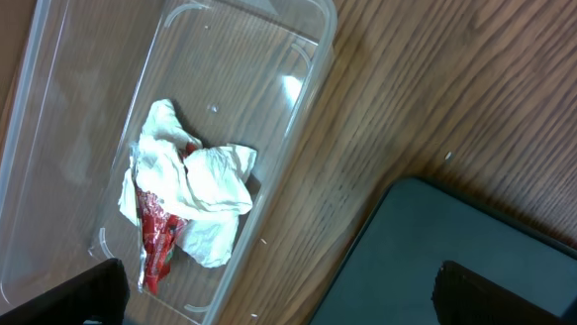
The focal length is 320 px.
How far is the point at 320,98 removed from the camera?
0.854 feet

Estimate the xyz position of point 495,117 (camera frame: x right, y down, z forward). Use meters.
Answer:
(0.148, -0.032, 0.232)

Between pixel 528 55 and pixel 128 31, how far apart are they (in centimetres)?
31.1

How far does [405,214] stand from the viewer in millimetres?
252

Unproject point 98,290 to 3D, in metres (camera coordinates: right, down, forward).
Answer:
(-0.049, 0.033, 0.080)

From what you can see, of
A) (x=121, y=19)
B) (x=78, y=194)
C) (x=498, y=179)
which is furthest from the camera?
(x=78, y=194)

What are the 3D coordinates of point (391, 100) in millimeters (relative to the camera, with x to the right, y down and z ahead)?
(79, -47, 247)

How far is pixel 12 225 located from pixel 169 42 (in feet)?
0.653

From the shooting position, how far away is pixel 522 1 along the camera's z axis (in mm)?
218

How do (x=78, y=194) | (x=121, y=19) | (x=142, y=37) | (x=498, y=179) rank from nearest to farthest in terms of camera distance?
(x=498, y=179), (x=121, y=19), (x=142, y=37), (x=78, y=194)

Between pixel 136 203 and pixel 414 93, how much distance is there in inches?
9.63

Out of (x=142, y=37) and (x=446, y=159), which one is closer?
(x=446, y=159)

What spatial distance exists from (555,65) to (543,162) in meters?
0.065

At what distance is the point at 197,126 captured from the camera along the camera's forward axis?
29.1cm

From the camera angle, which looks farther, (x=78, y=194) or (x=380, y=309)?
(x=78, y=194)

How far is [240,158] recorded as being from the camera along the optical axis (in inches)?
10.70

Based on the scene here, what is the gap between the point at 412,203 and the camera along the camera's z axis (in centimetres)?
25.0

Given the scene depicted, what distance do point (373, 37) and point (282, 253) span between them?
0.195 metres

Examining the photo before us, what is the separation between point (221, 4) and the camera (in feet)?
0.882

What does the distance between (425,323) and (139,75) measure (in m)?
0.331

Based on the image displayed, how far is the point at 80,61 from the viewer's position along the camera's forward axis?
0.243m

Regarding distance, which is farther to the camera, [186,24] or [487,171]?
[186,24]

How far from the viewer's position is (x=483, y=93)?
23.1cm
